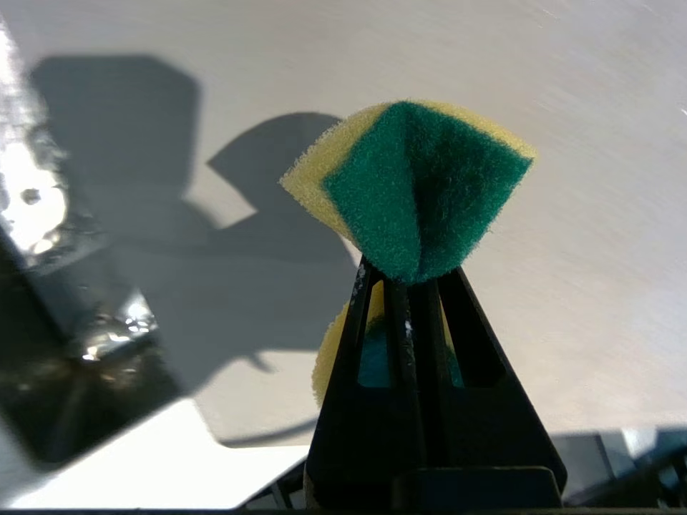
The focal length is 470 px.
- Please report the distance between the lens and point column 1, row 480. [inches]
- roughly 12.5 in
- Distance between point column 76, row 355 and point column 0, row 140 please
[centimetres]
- roughly 23.3 cm
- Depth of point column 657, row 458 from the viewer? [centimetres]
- roughly 54.4 cm
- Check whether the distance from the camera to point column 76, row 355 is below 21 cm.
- no
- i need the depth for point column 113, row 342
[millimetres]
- roughly 526 mm
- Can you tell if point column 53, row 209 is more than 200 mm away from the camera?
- yes
